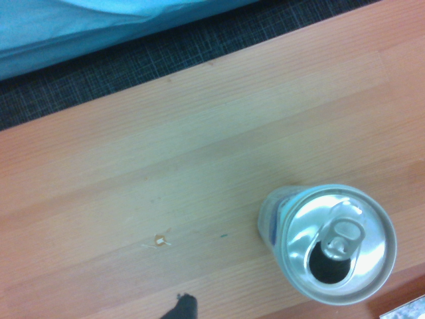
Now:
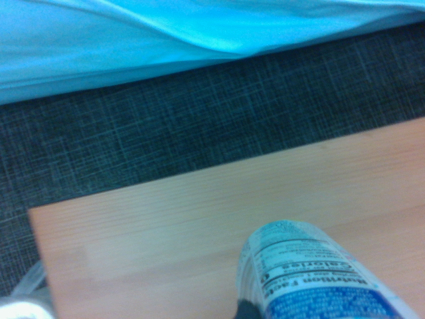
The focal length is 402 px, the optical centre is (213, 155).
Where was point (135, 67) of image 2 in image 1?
[47, 41]
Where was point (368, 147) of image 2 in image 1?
[212, 76]
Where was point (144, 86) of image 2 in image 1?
[91, 70]
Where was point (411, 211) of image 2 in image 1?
[257, 131]
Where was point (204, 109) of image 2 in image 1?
hidden
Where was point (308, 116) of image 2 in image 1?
hidden
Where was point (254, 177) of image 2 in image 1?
[108, 113]
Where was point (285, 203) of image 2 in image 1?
[138, 135]
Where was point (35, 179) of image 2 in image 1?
out of view
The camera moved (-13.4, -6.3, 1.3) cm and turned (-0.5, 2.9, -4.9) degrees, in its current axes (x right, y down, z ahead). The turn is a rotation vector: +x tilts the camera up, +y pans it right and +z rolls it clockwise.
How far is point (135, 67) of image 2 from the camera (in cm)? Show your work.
Match in image 1: (47, 41)
Lens distortion: small
Corrected for the turn = (47, 41) rotated by (0.5, -2.9, 4.9) degrees = (33, 20)
Parallax in x = 33 − 135 = -102 px
Pixels from centre = 33 − 213 = -180 px
Depth = (focal length × move right − pixels from centre × move ahead) / parallax = (402 × (-13.4) − (-180) × 1.3) / (-102) = (-5386.8 − (-234)) / (-102) = -5152.8 / (-102) = 50.5 cm
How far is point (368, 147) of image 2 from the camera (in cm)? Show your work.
Match in image 1: (212, 76)
Lens distortion: small
Corrected for the turn = (212, 76) rotated by (0.5, -2.9, 4.9) degrees = (199, 72)
Parallax in x = 199 − 368 = -169 px
Pixels from centre = 199 − 213 = -14 px
Depth = (focal length × move right − pixels from centre × move ahead) / parallax = (402 × (-13.4) − (-14) × 1.3) / (-169) = (-5386.8 − (-18.2)) / (-169) = -5368.6 / (-169) = 31.8 cm
